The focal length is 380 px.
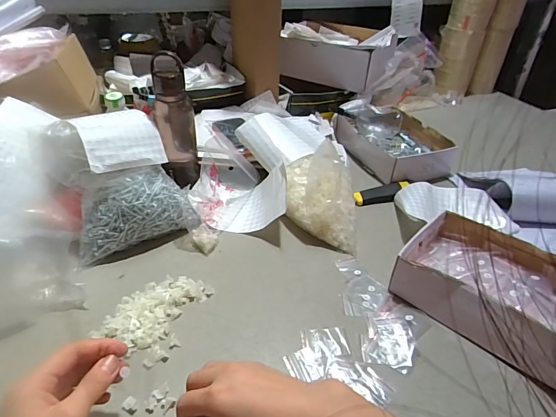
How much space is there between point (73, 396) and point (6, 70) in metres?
0.599

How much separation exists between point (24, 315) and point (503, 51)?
4.445 ft

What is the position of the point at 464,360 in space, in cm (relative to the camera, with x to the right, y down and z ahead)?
(22.9, 18.8, 46.8)

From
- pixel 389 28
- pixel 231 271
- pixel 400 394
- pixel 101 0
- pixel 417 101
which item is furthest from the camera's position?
pixel 417 101

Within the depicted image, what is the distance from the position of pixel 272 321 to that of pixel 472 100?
102.8 cm

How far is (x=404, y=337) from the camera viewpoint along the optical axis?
473mm

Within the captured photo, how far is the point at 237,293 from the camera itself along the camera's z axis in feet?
1.719

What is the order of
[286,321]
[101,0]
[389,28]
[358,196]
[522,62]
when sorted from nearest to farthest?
[286,321] → [358,196] → [101,0] → [389,28] → [522,62]

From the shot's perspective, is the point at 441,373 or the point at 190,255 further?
the point at 190,255

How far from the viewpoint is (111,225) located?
1.822ft

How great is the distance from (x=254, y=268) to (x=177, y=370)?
0.181 meters

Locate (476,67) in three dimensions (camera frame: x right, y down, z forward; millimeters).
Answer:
(625, -446, 1201)

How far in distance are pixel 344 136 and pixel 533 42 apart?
0.964m

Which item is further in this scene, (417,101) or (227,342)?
(417,101)

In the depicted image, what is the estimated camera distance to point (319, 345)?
463 mm

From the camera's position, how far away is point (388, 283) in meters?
0.539

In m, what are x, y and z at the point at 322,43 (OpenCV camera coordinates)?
(0.107, -0.396, 0.910)

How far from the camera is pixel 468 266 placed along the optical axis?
1.675 feet

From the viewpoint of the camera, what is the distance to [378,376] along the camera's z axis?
0.436 meters

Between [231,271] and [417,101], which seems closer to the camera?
[231,271]

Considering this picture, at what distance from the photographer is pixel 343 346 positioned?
0.464 meters

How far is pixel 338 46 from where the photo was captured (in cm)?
90.1

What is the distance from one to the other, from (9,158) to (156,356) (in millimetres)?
403
